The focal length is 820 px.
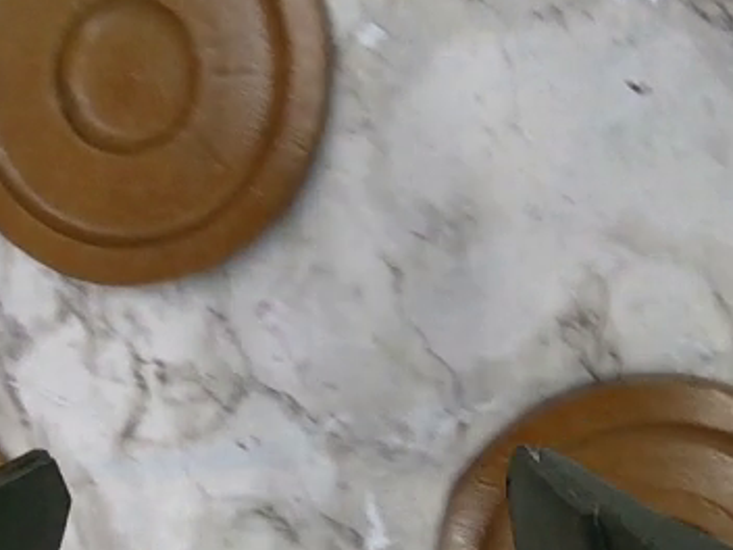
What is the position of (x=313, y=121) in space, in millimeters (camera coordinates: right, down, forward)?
(-13, -37, 206)

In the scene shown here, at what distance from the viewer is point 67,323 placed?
232 millimetres

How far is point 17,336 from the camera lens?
0.234m

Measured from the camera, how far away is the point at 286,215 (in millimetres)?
220

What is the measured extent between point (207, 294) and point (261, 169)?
3.9 centimetres

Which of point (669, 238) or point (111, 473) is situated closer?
point (669, 238)

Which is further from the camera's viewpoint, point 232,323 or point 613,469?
point 232,323

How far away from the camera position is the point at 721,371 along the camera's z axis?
206 millimetres

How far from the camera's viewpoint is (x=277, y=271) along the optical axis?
0.726 feet

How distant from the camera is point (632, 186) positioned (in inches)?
8.14

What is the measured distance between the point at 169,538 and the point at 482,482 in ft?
0.309

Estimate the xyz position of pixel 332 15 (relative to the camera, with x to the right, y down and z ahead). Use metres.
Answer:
(-0.009, -0.065, 0.215)

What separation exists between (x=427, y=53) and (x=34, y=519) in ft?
0.476

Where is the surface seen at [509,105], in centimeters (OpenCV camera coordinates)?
(3.5, -4.1, 21.0)

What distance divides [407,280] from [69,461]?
114 millimetres

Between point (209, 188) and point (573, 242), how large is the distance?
0.307 feet

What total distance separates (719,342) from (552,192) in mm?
55

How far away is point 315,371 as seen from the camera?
0.221 m

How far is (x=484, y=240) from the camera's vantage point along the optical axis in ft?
0.698

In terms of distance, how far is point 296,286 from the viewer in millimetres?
221
